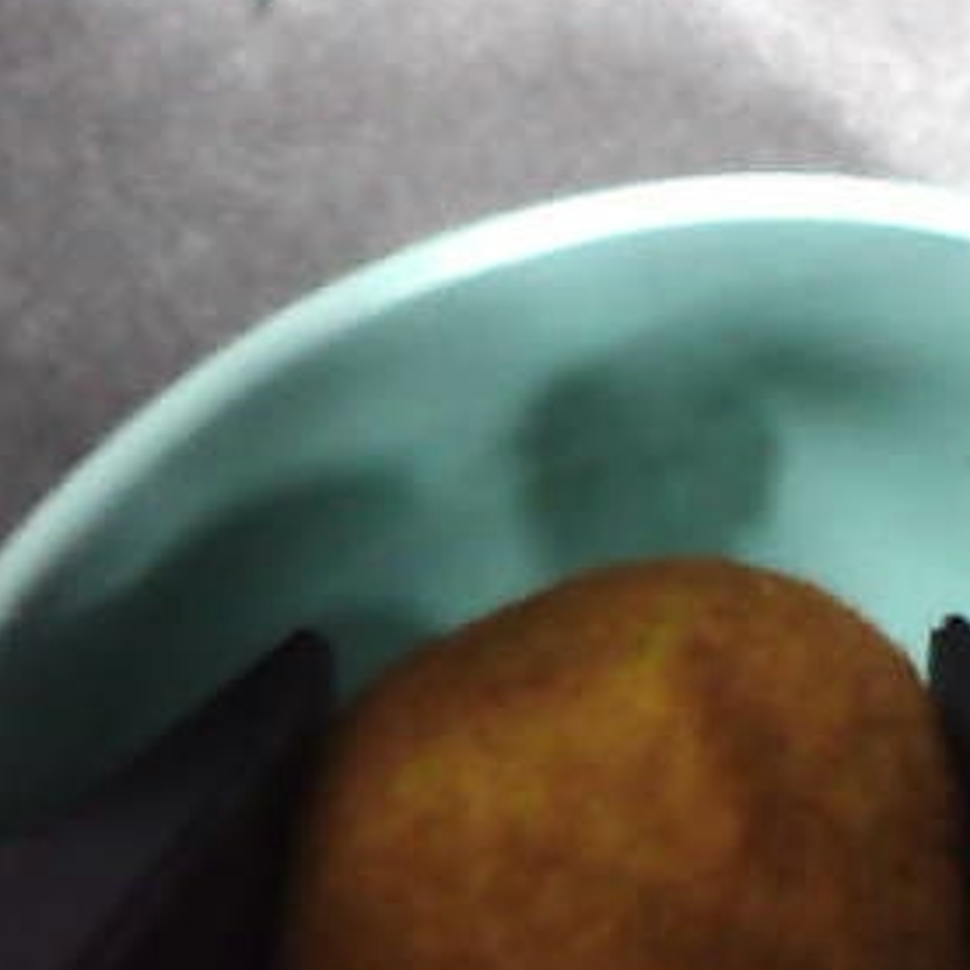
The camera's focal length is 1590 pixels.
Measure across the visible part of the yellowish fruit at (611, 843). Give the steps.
Physical span ≈ 4.2 cm
Edges: (302, 843), (957, 843)
Span in the image = 957 - 302 = 655 px
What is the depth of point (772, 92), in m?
0.165
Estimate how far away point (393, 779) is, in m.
0.100
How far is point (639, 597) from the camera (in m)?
0.106
